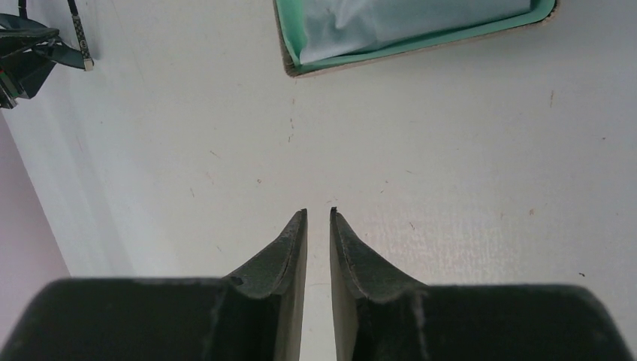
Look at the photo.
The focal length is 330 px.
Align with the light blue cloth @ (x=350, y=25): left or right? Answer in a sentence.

Pretty sure it's right.

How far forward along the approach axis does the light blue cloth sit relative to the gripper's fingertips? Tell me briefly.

Approx. 13.0 cm.

